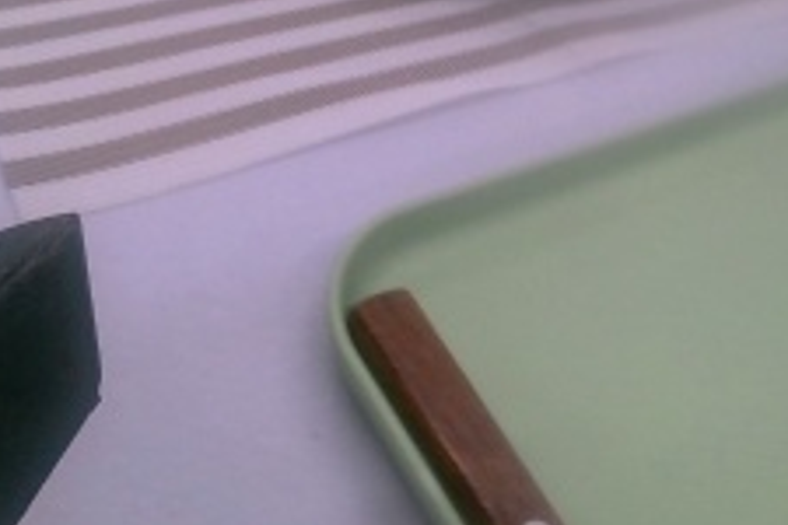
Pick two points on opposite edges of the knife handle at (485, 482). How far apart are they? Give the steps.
Physical size ≈ 1.5 cm
Opposite edges: (454, 503), (519, 461)
Size in the image = √((519 - 454)² + (503 - 461)²) = 77 px
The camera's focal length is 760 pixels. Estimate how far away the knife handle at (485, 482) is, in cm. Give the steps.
Depth = focal length × physical size / size in the image = 760 × 1.5 / 77 = 14.8 cm
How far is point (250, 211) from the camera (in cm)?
20.6
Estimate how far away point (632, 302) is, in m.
0.19
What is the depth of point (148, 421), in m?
0.16
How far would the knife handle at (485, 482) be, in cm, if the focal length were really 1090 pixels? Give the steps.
Depth = focal length × physical size / size in the image = 1090 × 1.5 / 77 = 21.2 cm
